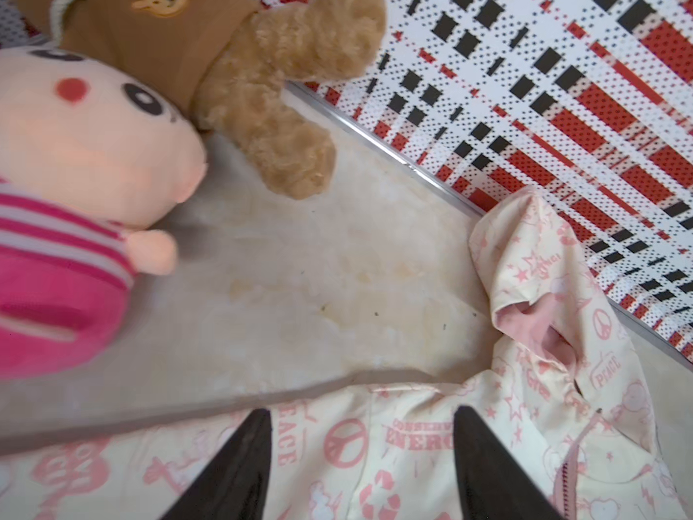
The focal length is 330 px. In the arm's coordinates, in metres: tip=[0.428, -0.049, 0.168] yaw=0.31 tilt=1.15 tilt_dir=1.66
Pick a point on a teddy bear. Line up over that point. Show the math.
Teddy bear: pixel (7, 288)
Where the gripper would land: (249, 464)
Offset right in the image ≈ -0.128 m
Offset up in the image ≈ 0.053 m
Image right, in the arm's axes = (cos(yaw), sin(yaw)) = (cos(0.31), sin(0.31)) = (0.952, 0.305)
Image up, in the arm's axes = (-sin(yaw), cos(yaw)) = (-0.305, 0.952)
Move = offset right × image right + offset up × image up = -0.128 × (0.952, 0.305) + 0.053 × (-0.305, 0.952) = (-0.138, 0.011) m
Target = tip + move = (0.428, -0.049) + (-0.138, 0.011) = (0.290, -0.038) m
Length of the move = √((-0.138)² + 0.011²) = 0.138 m
Lined up before the move (within 0.02 m)? 0.138 ≥ 0.02, so no
